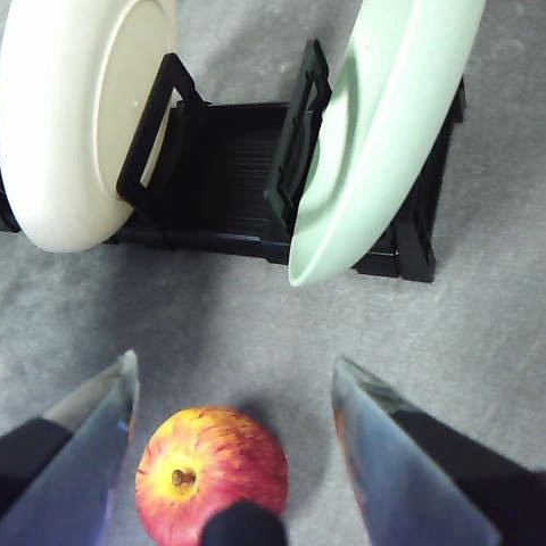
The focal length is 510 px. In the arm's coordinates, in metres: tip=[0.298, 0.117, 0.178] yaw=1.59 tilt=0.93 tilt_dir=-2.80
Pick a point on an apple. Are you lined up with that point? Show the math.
Apple: pixel (209, 469)
Going straight down, the gripper lands at: (356, 461)
Offset right in the image ≈ -0.055 m
Offset up in the image ≈ -0.009 m
Image right, in the arm's axes = (cos(yaw), sin(yaw)) = (cos(1.59), sin(1.59)) = (-0.019, 1.000)
Image up, in the arm's axes = (-sin(yaw), cos(yaw)) = (-1.000, -0.019)
Move = offset right · image right + offset up · image up = -0.055 · (-0.019, 1.000) + (-0.009) · (-1.000, -0.019) = (0.010, -0.055) m
New position = tip + move = (0.298, 0.117) + (0.010, -0.055) = (0.308, 0.062) m
Length of the move = √(0.010² + (-0.055)²) = 0.056 m
Lined up (within 0.02 m)? 0.056 ≥ 0.02, so no
